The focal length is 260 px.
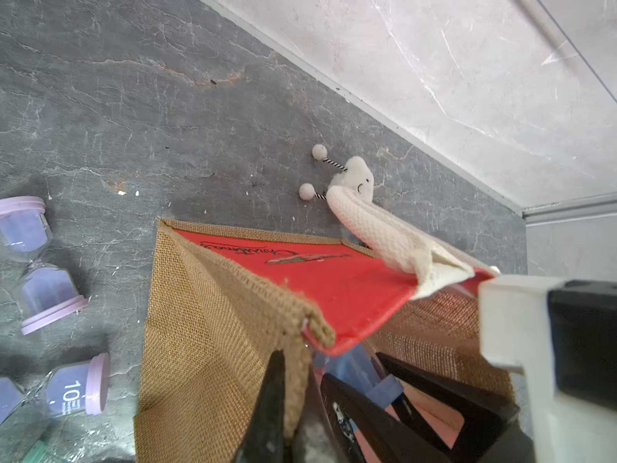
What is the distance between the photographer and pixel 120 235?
0.253 meters

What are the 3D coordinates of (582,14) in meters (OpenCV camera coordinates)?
(0.309, -0.231, 0.308)

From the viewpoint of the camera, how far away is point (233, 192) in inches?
12.55

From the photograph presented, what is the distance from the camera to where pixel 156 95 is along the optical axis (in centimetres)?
28.7

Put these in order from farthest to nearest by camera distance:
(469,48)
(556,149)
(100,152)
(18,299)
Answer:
1. (556,149)
2. (469,48)
3. (100,152)
4. (18,299)

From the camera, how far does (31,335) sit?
212mm

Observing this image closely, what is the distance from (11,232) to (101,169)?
8.8 cm

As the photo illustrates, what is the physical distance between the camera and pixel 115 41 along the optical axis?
0.272m

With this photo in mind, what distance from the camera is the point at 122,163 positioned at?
0.262 m

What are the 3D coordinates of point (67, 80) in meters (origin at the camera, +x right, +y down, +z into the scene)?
(-0.251, -0.147, 0.245)

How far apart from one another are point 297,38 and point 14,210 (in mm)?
383

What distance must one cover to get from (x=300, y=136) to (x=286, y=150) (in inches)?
1.35

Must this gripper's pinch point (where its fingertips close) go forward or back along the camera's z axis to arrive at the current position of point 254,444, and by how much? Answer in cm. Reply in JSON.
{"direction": "back", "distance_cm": 3.6}

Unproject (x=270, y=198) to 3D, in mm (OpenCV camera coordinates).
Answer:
(-52, -43, 344)

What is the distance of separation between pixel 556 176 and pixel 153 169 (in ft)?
2.411

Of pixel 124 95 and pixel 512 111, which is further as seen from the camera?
pixel 512 111

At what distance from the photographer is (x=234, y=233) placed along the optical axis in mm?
305

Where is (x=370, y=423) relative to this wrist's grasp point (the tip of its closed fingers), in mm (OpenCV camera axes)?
(33, 31, 20)

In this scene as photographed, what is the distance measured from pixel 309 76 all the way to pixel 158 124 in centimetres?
24.0

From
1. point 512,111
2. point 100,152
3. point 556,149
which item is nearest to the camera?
point 100,152

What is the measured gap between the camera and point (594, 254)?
61.2cm

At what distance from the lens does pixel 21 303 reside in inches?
8.30

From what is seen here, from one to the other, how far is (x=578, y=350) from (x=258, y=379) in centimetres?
10.5

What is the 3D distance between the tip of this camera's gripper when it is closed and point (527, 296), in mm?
82

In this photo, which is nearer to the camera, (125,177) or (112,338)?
(112,338)

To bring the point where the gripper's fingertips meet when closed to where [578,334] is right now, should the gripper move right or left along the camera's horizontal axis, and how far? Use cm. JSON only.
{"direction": "right", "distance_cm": 8.3}
